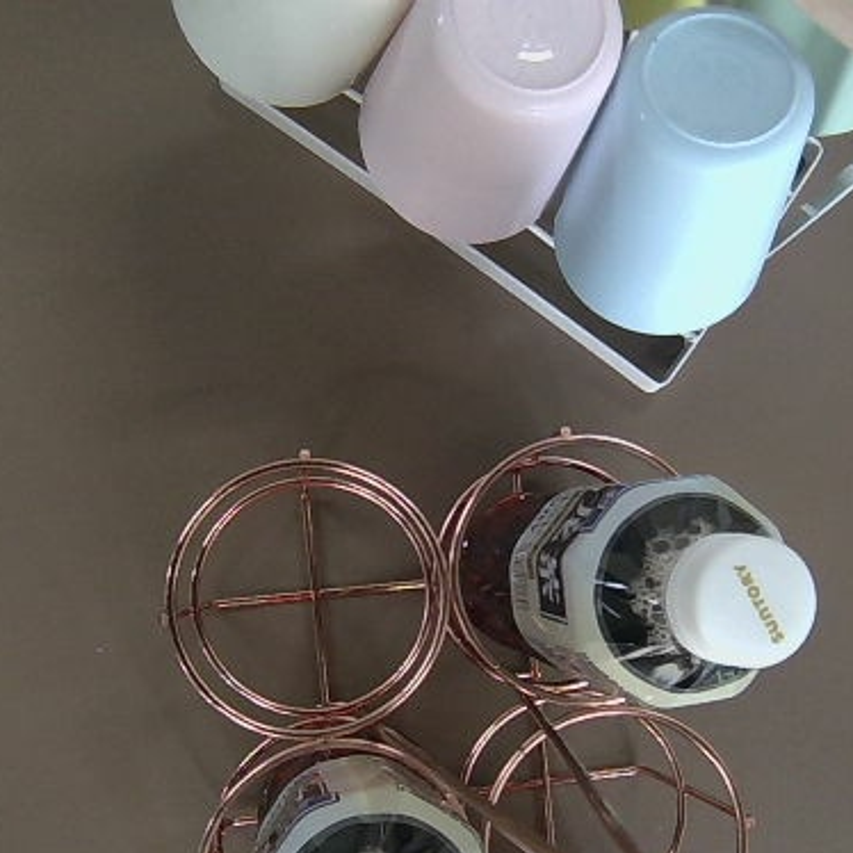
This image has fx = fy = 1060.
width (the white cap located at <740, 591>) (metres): 0.033
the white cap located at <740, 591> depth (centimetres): 23.7
